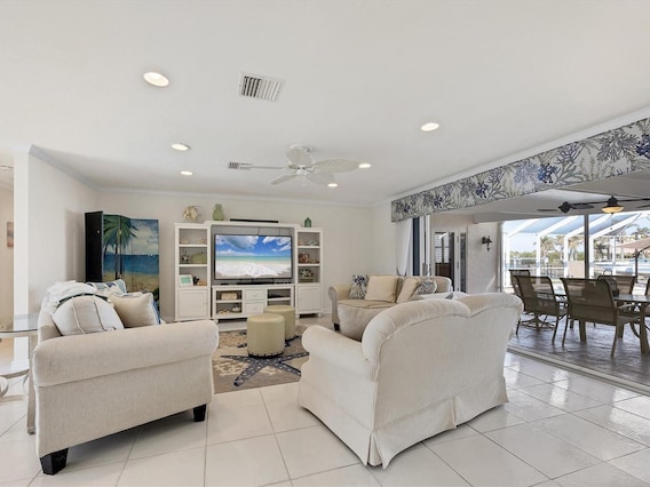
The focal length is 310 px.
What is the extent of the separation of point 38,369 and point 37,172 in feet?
9.30

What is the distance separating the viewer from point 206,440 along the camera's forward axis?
2100 mm

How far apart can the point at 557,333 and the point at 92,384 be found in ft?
19.6

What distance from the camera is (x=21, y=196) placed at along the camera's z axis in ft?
10.7

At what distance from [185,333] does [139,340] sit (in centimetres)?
29

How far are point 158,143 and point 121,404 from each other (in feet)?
8.33

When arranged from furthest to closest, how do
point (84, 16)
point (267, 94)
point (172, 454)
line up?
point (267, 94) > point (172, 454) > point (84, 16)

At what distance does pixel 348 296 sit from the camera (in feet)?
17.5

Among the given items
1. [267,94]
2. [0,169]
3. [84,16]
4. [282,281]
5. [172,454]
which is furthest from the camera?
[282,281]

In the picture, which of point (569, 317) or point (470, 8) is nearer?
point (470, 8)

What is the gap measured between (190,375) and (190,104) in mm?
2088

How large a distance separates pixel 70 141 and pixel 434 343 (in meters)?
3.92

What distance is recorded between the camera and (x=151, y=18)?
155 centimetres

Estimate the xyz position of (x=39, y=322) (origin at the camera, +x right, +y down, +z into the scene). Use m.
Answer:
(-2.00, 0.56, 2.11)

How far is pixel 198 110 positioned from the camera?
2.55 meters

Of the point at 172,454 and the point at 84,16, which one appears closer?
the point at 84,16

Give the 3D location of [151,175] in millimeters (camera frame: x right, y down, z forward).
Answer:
(-2606, -1022, 4597)

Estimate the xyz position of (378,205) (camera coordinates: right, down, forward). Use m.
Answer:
(1.18, -0.86, 7.12)

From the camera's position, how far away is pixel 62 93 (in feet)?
7.29

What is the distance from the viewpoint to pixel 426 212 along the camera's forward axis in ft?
17.7

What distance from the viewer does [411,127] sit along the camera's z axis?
9.80 feet

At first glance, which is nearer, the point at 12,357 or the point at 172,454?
the point at 172,454

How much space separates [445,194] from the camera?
16.3 ft
